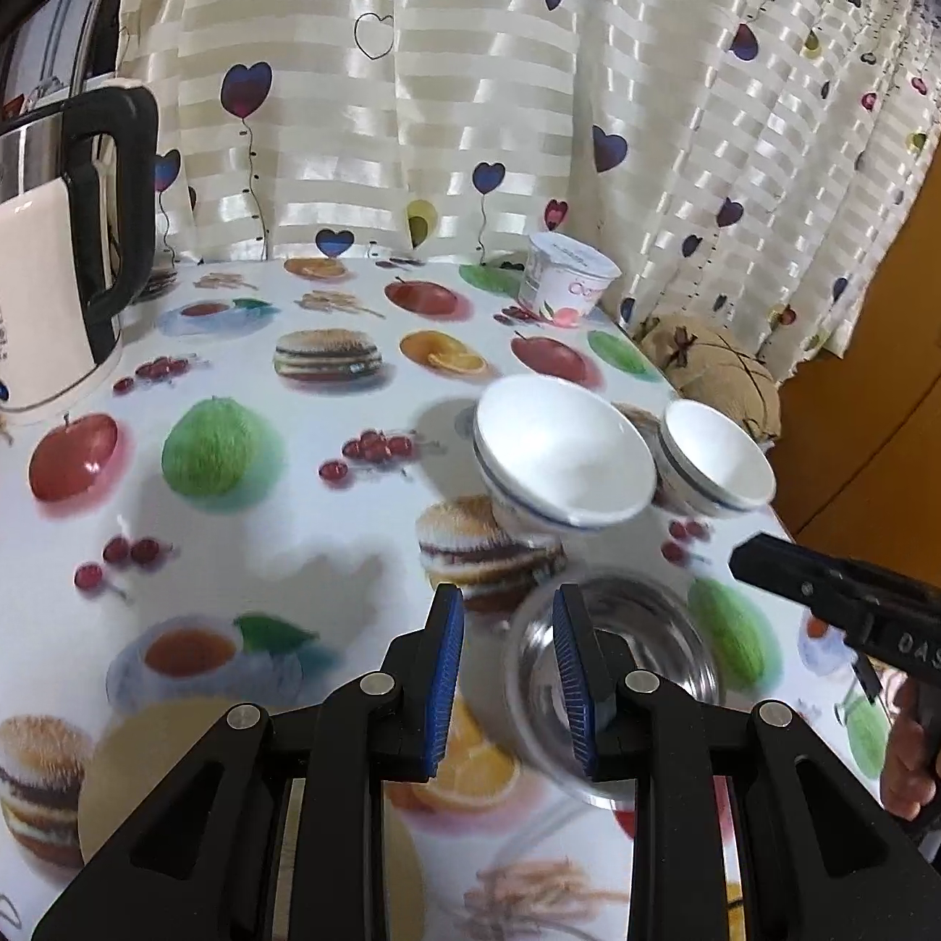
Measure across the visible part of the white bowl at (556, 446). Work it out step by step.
True size ~ 11.1 cm
Edge pixels: (480, 399), (648, 504)
Size in pixels = sqrt((648 - 480)**2 + (504 - 399)**2) = 198 px
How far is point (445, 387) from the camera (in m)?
0.36
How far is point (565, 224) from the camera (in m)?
0.56
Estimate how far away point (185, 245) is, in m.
0.36
